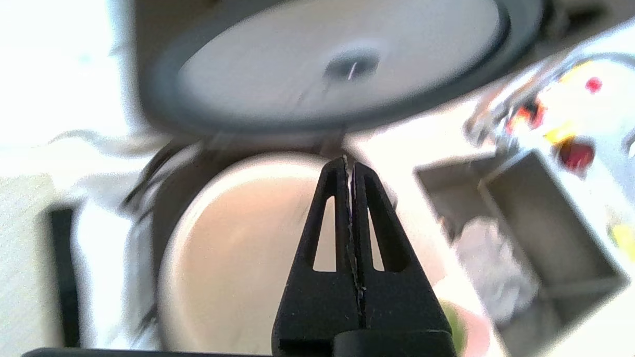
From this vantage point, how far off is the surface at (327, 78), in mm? about 258 mm
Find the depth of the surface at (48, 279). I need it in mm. about 384 mm
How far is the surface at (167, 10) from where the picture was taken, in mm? about 155 mm
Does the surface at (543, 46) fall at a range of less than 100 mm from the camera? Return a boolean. false
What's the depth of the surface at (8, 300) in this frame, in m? about 0.360 m
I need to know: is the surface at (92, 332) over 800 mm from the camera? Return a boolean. false
